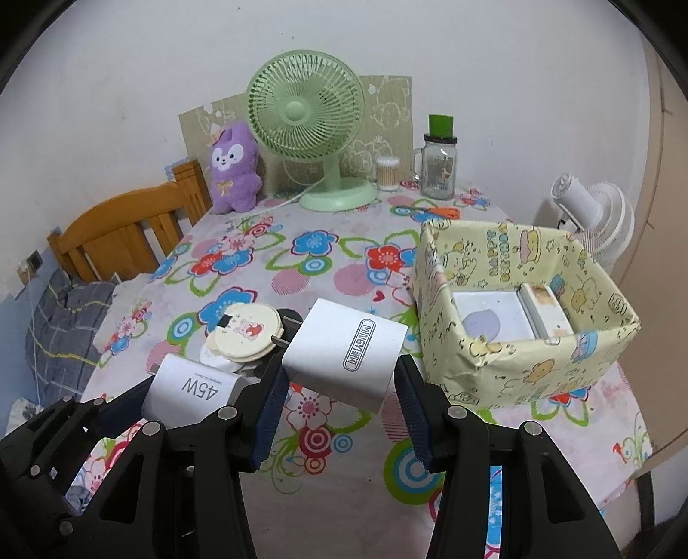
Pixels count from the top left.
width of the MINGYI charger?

4.4 cm

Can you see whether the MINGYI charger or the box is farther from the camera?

the box

